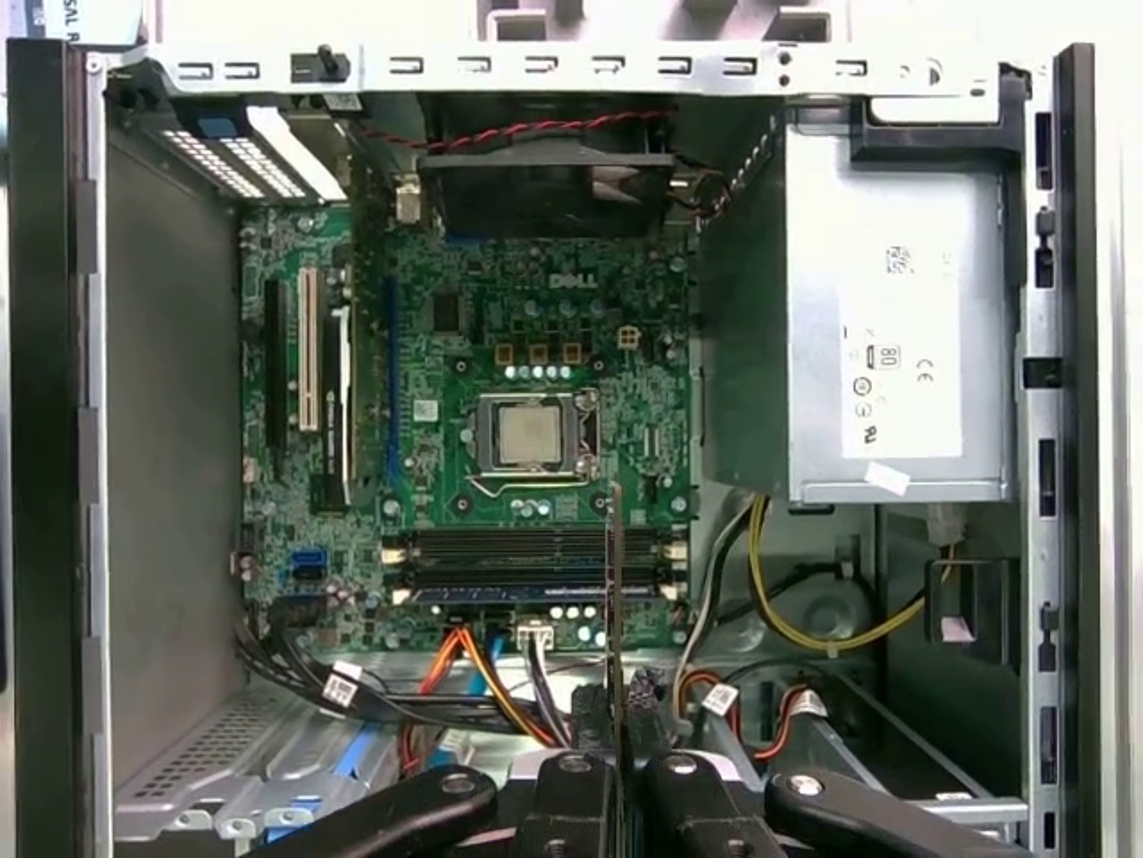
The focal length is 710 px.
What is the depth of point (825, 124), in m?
0.246
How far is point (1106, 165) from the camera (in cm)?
23.5
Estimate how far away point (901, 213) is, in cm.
24.8
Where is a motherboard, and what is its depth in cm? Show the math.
Position in the image: (454, 397)
Edges: (243, 427), (689, 432)
Span in pixels = sqrt((689 - 243)**2 + (432 - 427)**2) = 446 px
Physical span ~ 24.2 cm
Depth = focal length * physical span / span in pixels = 710 * 24.2 / 446 = 38.5 cm
